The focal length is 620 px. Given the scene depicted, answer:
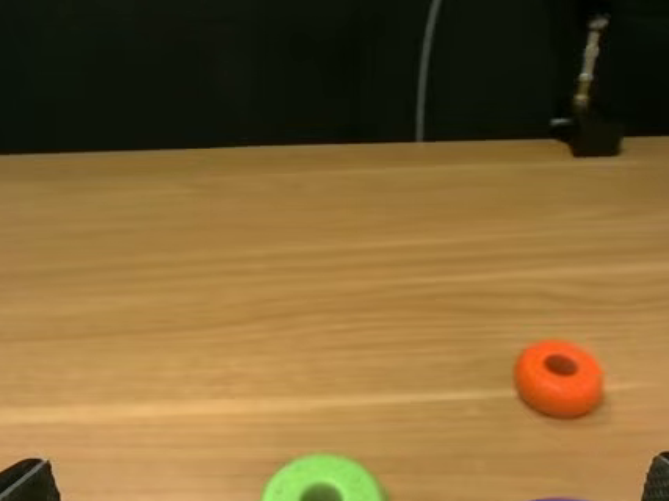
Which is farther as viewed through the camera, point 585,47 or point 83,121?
point 83,121

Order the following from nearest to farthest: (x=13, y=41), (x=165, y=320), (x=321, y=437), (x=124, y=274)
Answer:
1. (x=321, y=437)
2. (x=165, y=320)
3. (x=124, y=274)
4. (x=13, y=41)

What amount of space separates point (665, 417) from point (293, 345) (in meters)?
0.197

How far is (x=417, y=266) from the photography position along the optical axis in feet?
1.379

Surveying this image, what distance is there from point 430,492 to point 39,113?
1.995 ft

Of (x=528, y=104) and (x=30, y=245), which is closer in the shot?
(x=30, y=245)

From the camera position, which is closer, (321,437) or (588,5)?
(321,437)

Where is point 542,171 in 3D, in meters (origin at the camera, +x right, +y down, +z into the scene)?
(0.188, -0.071, 0.552)

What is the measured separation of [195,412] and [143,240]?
0.611ft

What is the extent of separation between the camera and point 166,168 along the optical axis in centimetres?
56.7

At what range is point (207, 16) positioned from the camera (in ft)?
2.088

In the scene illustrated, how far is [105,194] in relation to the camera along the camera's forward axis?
0.520m

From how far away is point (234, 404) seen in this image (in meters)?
0.310

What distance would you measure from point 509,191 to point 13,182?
43.3cm

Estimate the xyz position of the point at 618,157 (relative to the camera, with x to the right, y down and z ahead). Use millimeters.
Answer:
(268, -88, 578)

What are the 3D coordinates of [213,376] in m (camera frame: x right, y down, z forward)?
(-0.065, 0.068, 0.329)

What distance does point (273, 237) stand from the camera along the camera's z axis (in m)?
0.457

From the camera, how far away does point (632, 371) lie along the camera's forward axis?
0.327m

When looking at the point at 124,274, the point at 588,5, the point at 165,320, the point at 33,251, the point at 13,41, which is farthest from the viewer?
the point at 13,41

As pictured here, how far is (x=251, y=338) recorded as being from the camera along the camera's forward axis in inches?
13.99

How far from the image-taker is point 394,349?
0.345 metres

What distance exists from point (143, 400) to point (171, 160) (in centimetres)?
31.6

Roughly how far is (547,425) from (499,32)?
19.17 inches
